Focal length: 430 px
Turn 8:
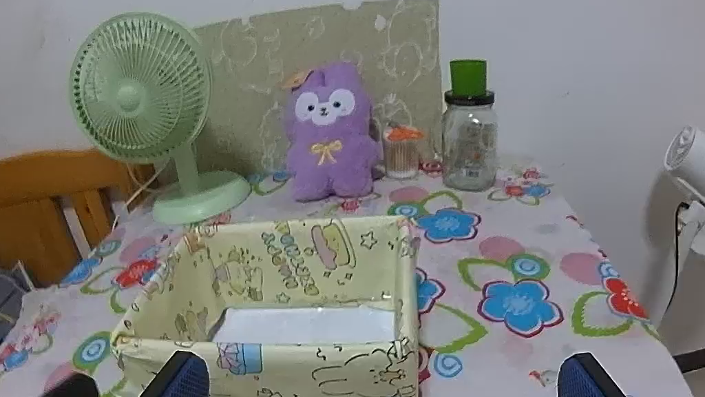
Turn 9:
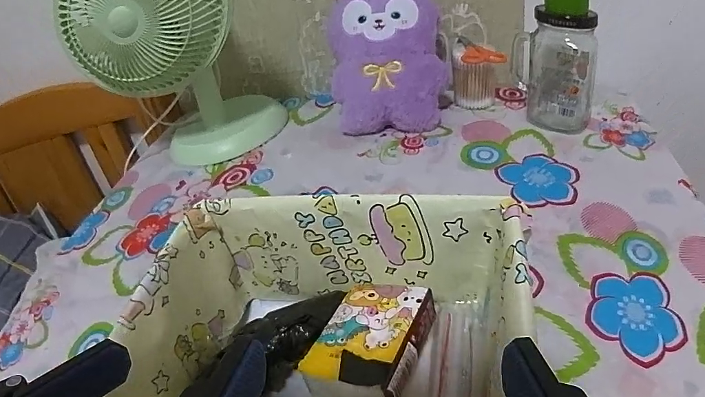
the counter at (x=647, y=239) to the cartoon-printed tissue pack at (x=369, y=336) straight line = 0.260 m
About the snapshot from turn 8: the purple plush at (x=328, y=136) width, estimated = 0.125 m
